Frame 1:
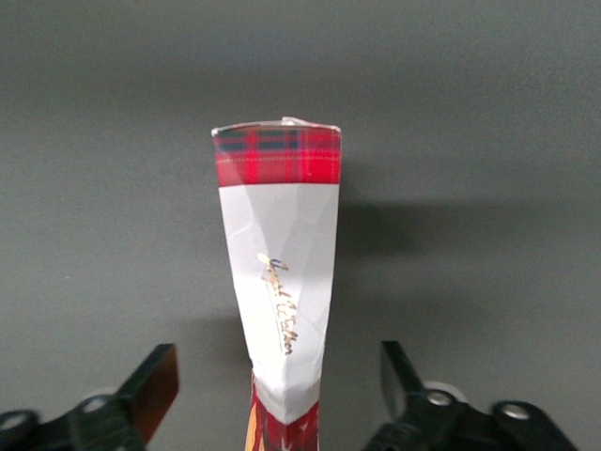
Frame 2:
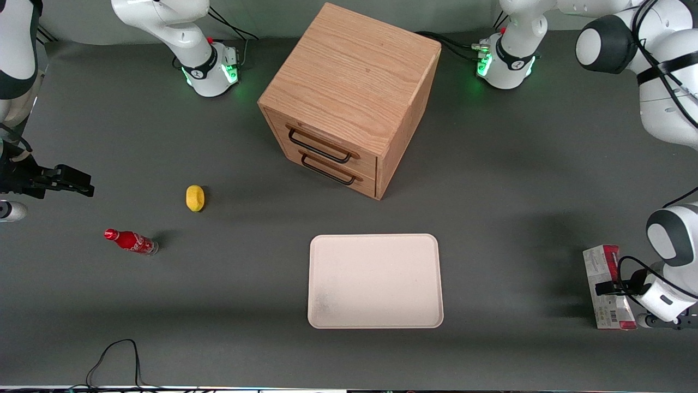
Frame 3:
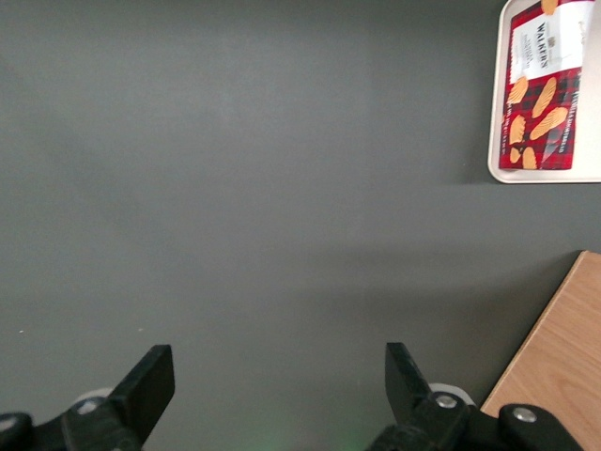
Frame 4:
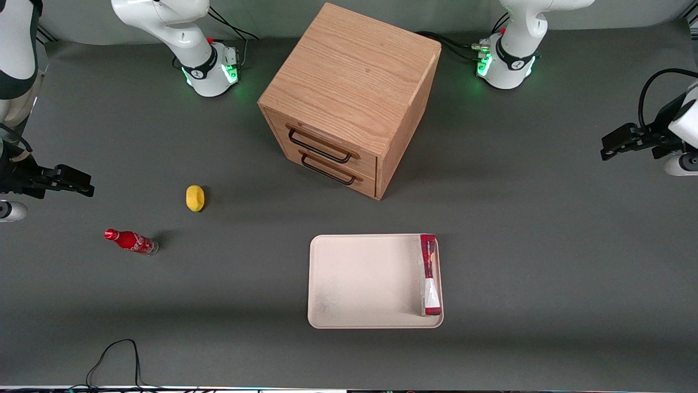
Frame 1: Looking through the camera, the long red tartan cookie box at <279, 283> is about 12 centimeters away.
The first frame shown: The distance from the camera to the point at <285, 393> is 12 centimeters.
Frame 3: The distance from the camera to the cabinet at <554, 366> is 54 centimeters.
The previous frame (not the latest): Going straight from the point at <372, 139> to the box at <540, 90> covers 22 centimeters.
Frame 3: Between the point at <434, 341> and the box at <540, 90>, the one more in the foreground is the box at <540, 90>.
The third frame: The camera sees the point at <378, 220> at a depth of 58 centimeters.
